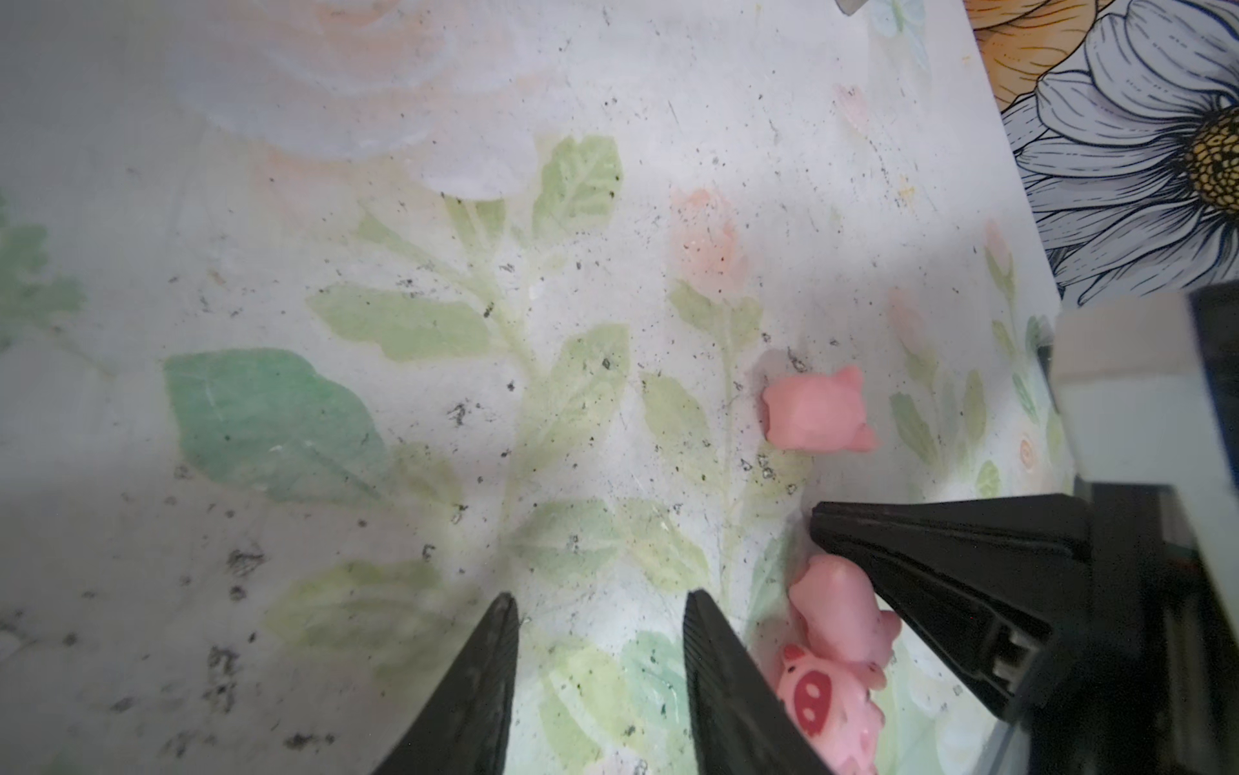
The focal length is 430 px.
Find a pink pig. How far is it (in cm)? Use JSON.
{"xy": [815, 405], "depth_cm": 17.5}
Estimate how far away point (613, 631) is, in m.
0.137
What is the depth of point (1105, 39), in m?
0.420
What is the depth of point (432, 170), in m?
0.133
